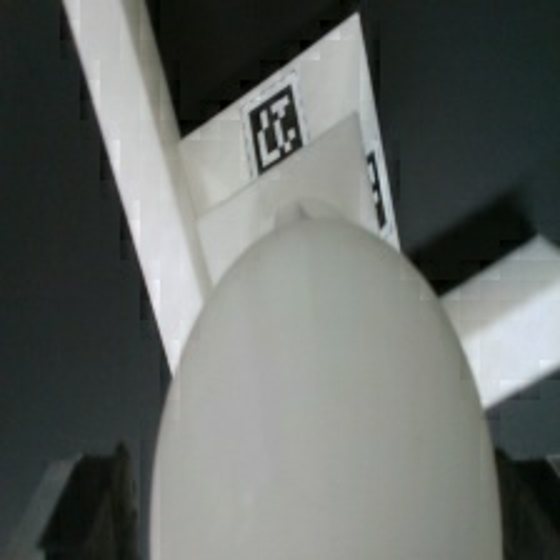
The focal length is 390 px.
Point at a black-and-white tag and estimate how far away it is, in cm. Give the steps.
Pixel: (276, 126)
Endpoints: (246, 130), (304, 118)
Size in pixels = sqrt((304 - 246)**2 + (130 - 118)**2) = 59 px
Actual size ~ 2.6 cm
Depth = focal length * actual size / size in pixels = 390 * 2.6 / 59 = 17.2 cm
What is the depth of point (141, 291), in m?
0.198
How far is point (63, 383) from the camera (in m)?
0.207
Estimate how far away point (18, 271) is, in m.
0.197
